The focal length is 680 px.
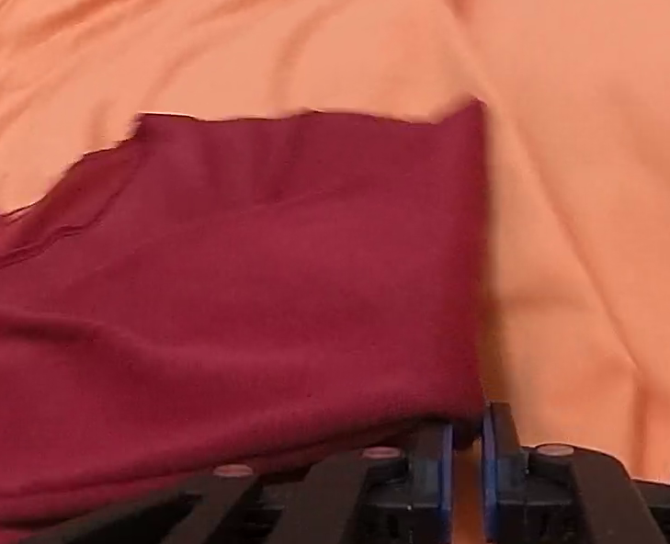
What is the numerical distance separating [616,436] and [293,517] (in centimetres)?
10.2

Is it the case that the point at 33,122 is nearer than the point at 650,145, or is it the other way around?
the point at 650,145

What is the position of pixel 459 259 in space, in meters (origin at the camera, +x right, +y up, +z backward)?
(0.038, 0.004, -0.207)

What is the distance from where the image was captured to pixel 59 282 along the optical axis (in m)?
0.300

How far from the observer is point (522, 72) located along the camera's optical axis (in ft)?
0.870

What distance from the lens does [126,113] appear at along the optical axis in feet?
1.439

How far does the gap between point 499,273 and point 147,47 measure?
1.364 ft

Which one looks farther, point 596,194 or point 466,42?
point 466,42

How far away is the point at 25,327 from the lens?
0.262 m

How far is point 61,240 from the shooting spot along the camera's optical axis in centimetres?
33.1

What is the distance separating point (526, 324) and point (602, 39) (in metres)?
0.133

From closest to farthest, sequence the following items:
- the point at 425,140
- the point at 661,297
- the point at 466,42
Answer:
the point at 661,297
the point at 425,140
the point at 466,42

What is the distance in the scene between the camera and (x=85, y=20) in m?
0.691

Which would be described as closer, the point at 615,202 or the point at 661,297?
the point at 661,297

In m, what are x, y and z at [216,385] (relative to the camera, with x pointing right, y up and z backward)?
(-0.037, -0.034, -0.204)

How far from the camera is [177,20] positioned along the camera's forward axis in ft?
1.775

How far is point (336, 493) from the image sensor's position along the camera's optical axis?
8.8 centimetres

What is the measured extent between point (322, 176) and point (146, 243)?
0.272 feet

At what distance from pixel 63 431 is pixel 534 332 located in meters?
0.158

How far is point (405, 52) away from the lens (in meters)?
0.341

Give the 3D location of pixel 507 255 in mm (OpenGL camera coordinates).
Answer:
(55, 5, -212)

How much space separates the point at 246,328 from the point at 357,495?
13.7 centimetres

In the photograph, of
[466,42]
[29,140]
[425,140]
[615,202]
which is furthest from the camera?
[29,140]
